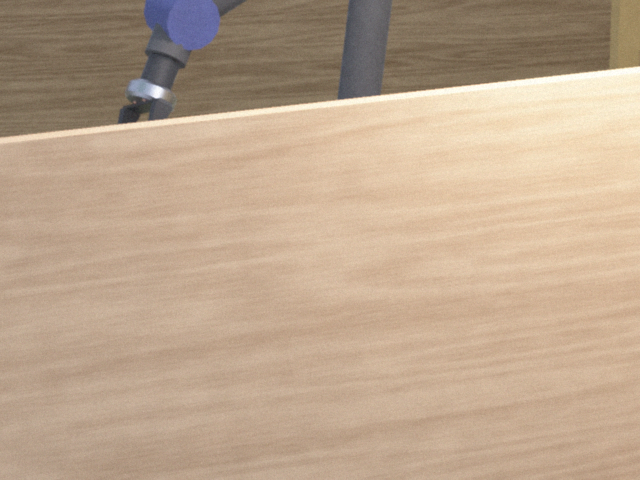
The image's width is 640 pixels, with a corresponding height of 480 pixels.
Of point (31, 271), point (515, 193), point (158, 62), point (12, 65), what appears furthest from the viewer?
point (12, 65)

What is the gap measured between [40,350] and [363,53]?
98.1 cm

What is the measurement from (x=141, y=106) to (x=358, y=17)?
0.35 m

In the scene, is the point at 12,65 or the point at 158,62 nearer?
the point at 158,62

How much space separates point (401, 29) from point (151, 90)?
351.3 centimetres

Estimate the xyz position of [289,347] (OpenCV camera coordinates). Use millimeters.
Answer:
(-34, 120, 2217)

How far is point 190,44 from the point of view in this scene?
2873 millimetres

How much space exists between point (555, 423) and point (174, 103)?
81.5cm

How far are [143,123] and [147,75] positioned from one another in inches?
30.64

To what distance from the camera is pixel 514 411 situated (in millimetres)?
2341

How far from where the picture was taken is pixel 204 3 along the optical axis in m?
2.86

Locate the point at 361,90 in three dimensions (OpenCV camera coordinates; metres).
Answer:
(0.062, -0.222, 2.959)

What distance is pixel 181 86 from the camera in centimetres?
623.0

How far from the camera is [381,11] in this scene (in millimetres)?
2931

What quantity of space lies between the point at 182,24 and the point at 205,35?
41 millimetres

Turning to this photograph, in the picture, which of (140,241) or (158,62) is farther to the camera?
(158,62)

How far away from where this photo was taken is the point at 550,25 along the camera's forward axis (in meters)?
6.37

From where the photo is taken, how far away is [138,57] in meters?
6.18

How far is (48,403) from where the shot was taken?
2144 mm

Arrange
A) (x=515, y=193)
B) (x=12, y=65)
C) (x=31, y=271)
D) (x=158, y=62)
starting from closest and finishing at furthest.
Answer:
1. (x=31, y=271)
2. (x=515, y=193)
3. (x=158, y=62)
4. (x=12, y=65)

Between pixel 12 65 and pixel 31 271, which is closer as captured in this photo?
pixel 31 271

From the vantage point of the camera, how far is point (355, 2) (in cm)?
293.2

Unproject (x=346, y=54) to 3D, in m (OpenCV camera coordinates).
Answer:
(0.039, -0.276, 2.960)
